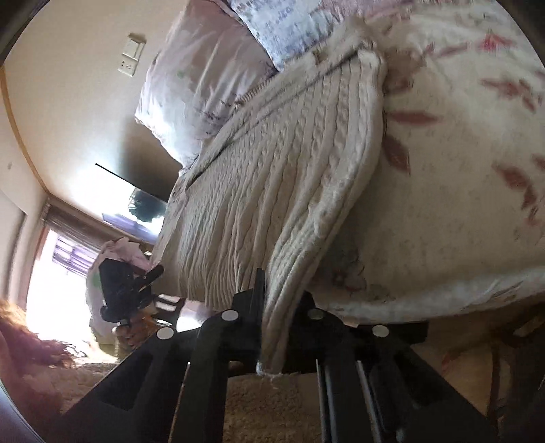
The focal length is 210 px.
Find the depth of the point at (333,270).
The depth is 4.7 inches.
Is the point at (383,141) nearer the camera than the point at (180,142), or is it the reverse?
the point at (383,141)
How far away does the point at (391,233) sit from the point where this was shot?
Approximately 3.9 inches.
